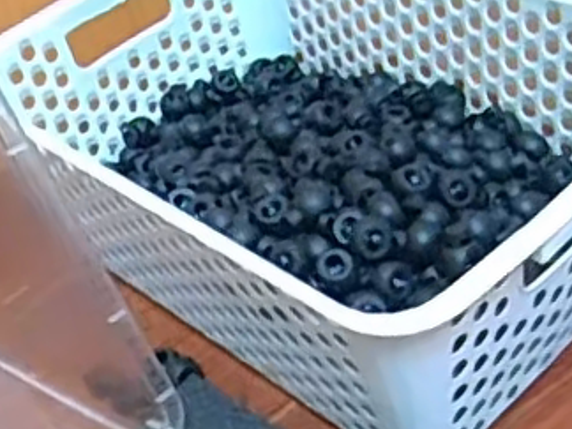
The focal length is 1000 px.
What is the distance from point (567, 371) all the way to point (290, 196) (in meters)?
0.144

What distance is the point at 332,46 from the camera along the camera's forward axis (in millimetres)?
583

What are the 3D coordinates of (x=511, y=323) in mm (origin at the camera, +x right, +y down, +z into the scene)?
(84, 41, 369)

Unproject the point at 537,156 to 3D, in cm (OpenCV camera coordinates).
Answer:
(12.0, -2.8, 47.2)

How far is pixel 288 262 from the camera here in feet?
1.298

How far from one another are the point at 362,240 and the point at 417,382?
64 mm

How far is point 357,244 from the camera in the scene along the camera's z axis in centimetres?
39.0

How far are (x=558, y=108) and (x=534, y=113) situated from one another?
0.58 inches

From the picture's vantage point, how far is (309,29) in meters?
0.588

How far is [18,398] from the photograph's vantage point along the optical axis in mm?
482

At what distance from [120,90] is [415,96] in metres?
0.167

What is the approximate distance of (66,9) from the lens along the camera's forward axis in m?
0.529

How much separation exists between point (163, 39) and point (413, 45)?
146 millimetres

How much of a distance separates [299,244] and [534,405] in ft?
0.410

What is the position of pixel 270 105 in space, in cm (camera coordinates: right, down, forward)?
(-0.8, -5.9, 54.1)

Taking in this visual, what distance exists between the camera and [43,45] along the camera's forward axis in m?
0.526

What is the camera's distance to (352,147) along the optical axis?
456 mm

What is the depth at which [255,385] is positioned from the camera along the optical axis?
0.460m
